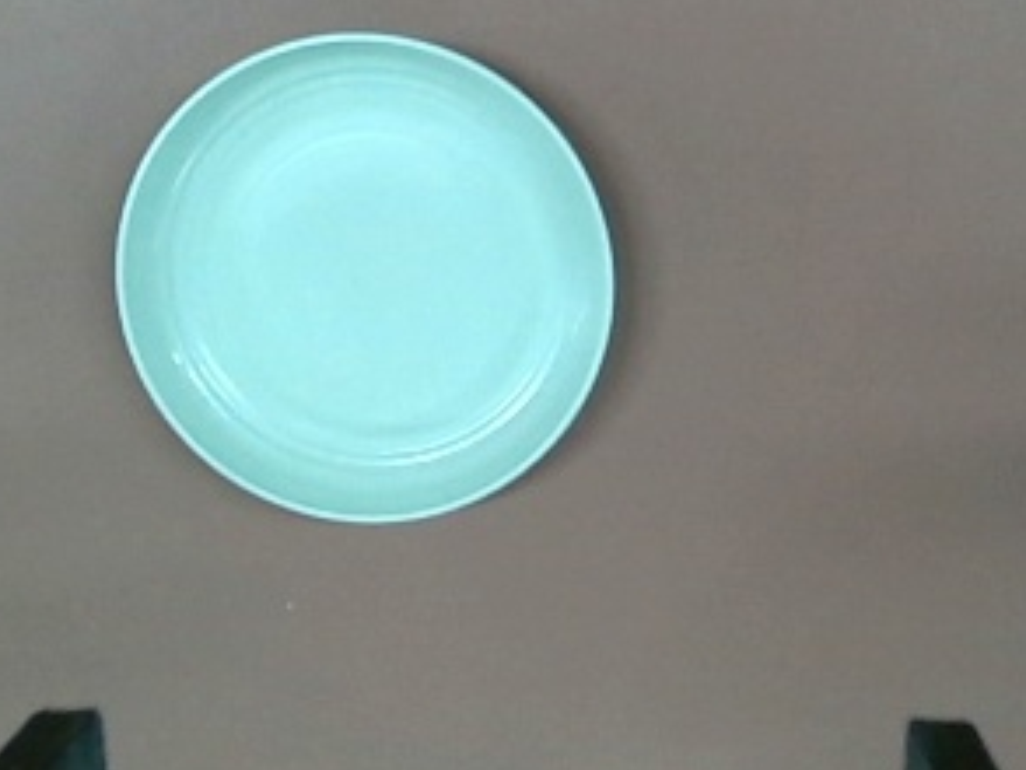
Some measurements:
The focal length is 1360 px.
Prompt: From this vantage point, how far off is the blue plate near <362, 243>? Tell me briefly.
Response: The distance from the camera to the blue plate near <362, 243> is 55.9 cm.

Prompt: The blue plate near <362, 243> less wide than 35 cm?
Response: yep

